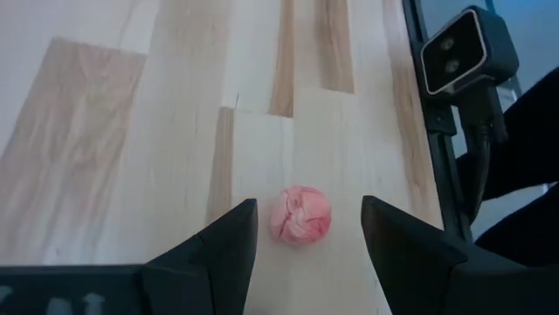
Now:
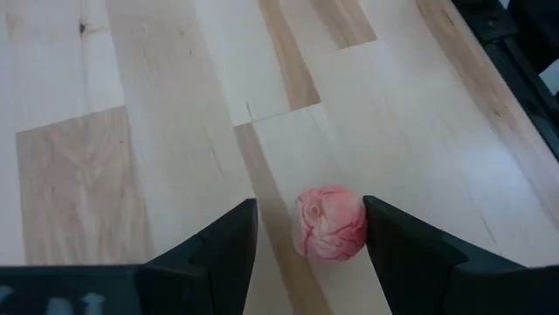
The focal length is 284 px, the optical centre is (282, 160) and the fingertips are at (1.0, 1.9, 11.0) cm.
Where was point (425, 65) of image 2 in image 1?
[380, 127]
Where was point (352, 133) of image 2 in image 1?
[306, 150]
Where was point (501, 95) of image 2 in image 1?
[426, 173]
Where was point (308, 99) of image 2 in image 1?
[285, 111]
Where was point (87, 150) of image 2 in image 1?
[101, 73]
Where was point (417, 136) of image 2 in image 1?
[353, 175]
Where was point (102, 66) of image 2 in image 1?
[143, 20]
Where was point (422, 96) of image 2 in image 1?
[368, 148]
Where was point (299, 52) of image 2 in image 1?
[293, 75]
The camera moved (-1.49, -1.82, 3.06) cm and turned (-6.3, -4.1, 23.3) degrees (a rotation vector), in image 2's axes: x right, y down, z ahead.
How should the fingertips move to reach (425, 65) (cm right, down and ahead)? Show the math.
Match in image 1: (380, 127)
Lens distortion: small
Corrected for the turn = (380, 127) rotated by (6.3, 4.1, -23.3) degrees = (377, 52)
Parallax in x = 377 − 425 = -48 px
Pixels from centre = 377 − 282 = 95 px
Depth = (focal length × move right − pixels from centre × move ahead) ÷ parallax = (284 × (-1.49) − 95 × 3.06) ÷ (-48) = (-423.16 − 290.7) ÷ (-48) = -713.86 ÷ (-48) = 14.9 cm
Right of the camera = (x − centre x) × depth ÷ focal length = (425 − 282) × 14.9 ÷ 284 = 7.5 cm
Down from the camera = (y − centre y) × depth ÷ focal length = (65 − 160) × 14.9 ÷ 284 = -5.0 cm
From the fingertips = (right, down, depth) − fingertips = (7.5, -5.0, 14.9) − (1.0, 1.9, 11.0) = (6.5, -6.9, 3.9) cm
Between the fingers? no
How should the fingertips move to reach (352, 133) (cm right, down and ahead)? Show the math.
Match in image 1: (306, 150)
Lens distortion: small
Corrected for the turn = (306, 150) rotated by (6.3, 4.1, -23.3) degrees = (314, 106)
Parallax in x = 314 − 352 = -38 px
Pixels from centre = 314 − 282 = 32 px
Depth = (focal length × move right − pixels from centre × move ahead) ÷ parallax = (284 × (-1.49) − 32 × 3.06) ÷ (-38) = (-423.16 − 97.92) ÷ (-38) = -521.08 ÷ (-38) = 13.7 cm
Right of the camera = (x − centre x) × depth ÷ focal length = (352 − 282) × 13.7 ÷ 284 = 3.4 cm
Down from the camera = (y − centre y) × depth ÷ focal length = (133 − 160) × 13.7 ÷ 284 = -1.3 cm
From the fingertips = (right, down, depth) − fingertips = (3.4, -1.3, 13.7) − (1.0, 1.9, 11.0) = (2.4, -3.2, 2.7) cm
Between the fingers? no
